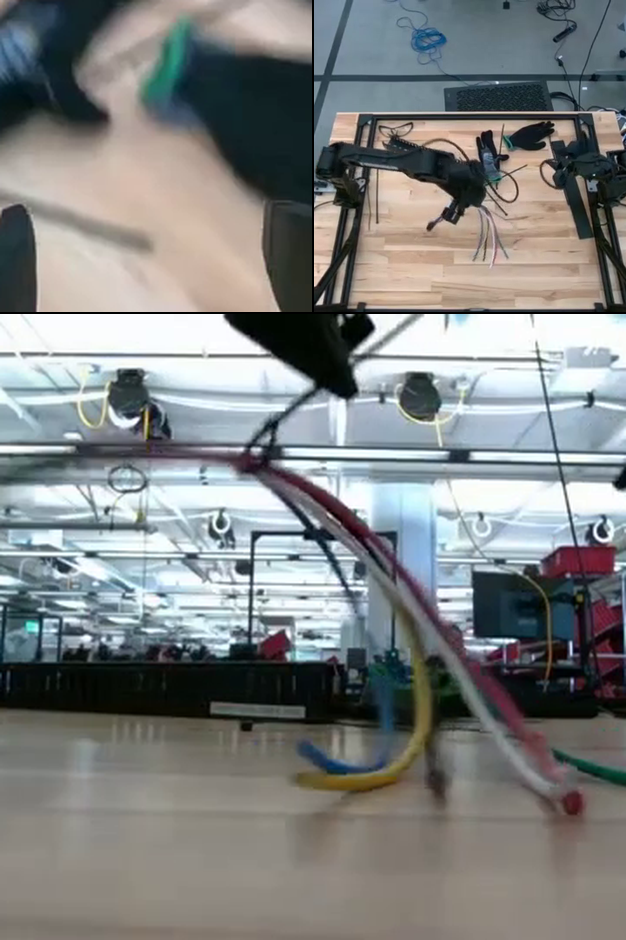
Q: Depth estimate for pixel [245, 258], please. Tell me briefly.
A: Depth: 31.0 centimeters.
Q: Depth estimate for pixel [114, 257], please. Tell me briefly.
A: Depth: 30.6 centimeters.
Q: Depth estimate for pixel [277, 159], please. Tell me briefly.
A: Depth: 33.0 centimeters.
